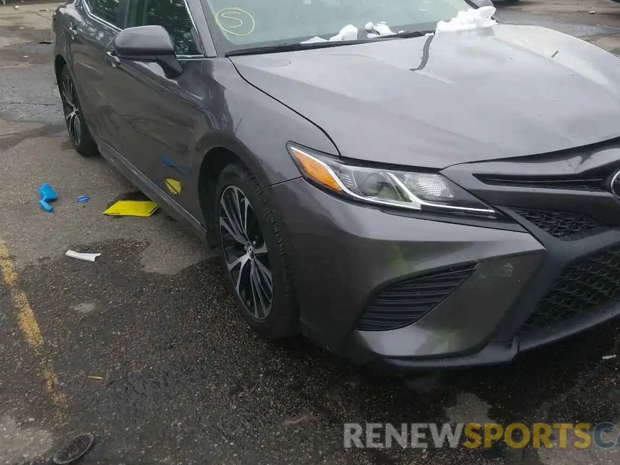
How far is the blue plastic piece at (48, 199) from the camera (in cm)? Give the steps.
Endpoints: (48, 183), (48, 212)
Physical span: about 19.6 cm
Apparent span = 212 - 183 = 29 px
Focal length: about 710 px
Depth = focal length * physical span / apparent span = 710 * 19.6 / 29 = 479.9 cm
